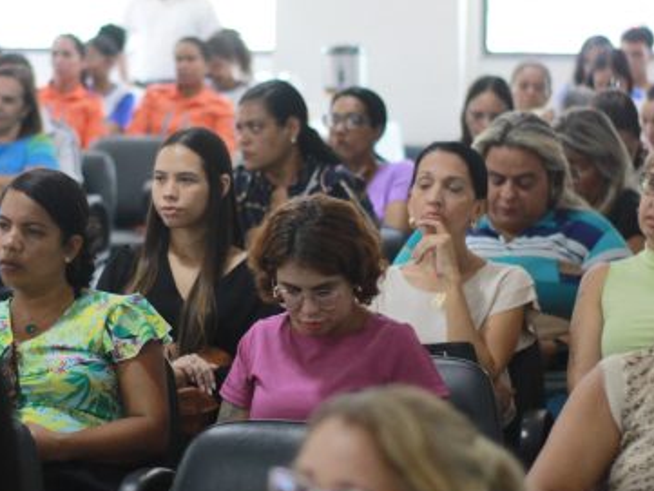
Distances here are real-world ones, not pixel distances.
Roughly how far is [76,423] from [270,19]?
8717 millimetres

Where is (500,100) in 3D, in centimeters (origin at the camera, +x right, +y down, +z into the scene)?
(65, -55, 697)

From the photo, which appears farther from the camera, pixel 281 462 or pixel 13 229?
pixel 13 229

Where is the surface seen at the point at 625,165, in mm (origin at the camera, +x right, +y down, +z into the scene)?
(833, -223, 5180)

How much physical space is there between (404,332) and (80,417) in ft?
2.03

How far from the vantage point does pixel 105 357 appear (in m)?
3.38

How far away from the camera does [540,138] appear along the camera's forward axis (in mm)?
4596

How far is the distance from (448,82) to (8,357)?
8.04 m

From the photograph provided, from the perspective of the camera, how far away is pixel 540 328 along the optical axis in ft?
14.4

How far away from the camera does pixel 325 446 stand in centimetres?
167

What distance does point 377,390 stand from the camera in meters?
1.71

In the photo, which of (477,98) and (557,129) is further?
(477,98)

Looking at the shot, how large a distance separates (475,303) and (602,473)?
4.08ft

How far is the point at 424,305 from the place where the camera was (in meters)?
4.02

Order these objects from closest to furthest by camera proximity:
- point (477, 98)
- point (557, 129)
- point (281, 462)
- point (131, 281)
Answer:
point (281, 462) → point (131, 281) → point (557, 129) → point (477, 98)

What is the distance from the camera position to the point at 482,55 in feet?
37.8

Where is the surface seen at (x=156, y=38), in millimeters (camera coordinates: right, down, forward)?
(-1069, -1298, 11505)

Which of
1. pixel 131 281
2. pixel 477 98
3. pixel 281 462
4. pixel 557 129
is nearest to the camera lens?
pixel 281 462

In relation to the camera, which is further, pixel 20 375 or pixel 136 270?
pixel 136 270

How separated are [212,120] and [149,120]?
0.45m

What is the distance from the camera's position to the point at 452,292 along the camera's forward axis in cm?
397

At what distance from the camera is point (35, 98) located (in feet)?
23.0

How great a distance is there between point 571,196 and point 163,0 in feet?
23.7
